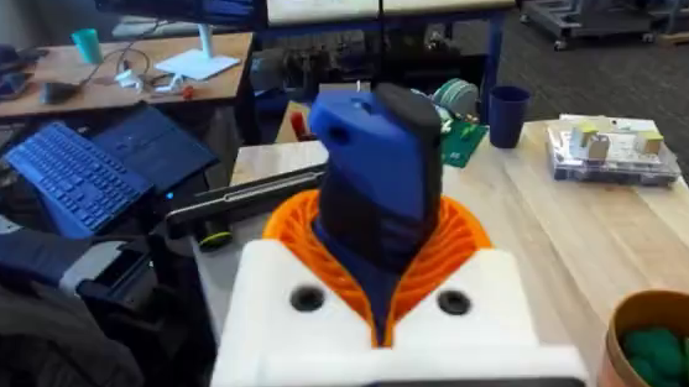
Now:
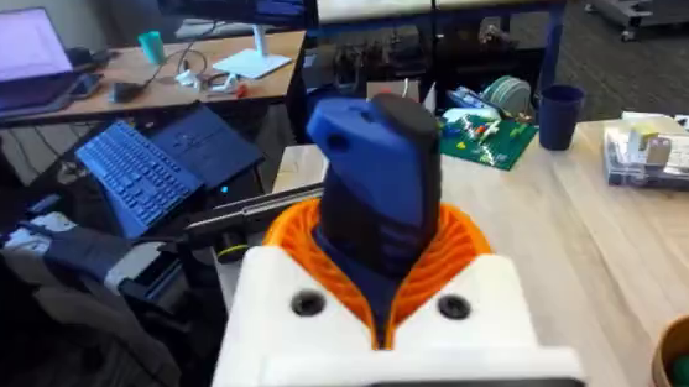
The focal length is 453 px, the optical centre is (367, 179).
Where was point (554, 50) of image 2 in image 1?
[496, 56]
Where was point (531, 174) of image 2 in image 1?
[483, 171]
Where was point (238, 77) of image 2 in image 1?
[183, 78]
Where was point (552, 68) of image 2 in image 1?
[494, 74]
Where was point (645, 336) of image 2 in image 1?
[594, 316]
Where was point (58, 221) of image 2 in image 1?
out of view
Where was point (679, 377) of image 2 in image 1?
[631, 352]
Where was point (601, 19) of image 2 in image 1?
[535, 29]
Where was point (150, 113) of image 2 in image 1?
[87, 114]
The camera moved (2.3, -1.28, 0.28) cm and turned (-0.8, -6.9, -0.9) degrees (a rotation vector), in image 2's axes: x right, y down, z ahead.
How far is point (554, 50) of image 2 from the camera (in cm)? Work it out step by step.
Match in image 1: (496, 56)
Lens distortion: small
Corrected for the turn = (496, 56) rotated by (0.8, 6.9, 0.9) degrees = (560, 46)
Shift in x = 560 - 554 = 6 px, too small to triangulate
Depth ≈ 214.0 cm
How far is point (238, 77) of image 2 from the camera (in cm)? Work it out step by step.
Match in image 1: (183, 78)
Lens distortion: small
Corrected for the turn = (183, 78) rotated by (0.8, 6.9, 0.9) degrees = (245, 73)
Shift in x = 245 - 238 = 7 px, too small to triangulate
Depth ≈ 157.2 cm
